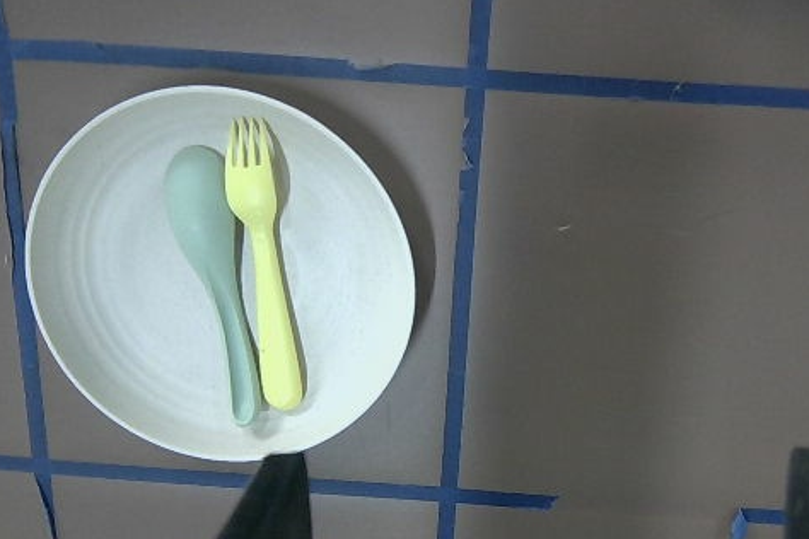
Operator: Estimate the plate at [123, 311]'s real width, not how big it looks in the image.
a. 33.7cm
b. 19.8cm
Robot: b. 19.8cm
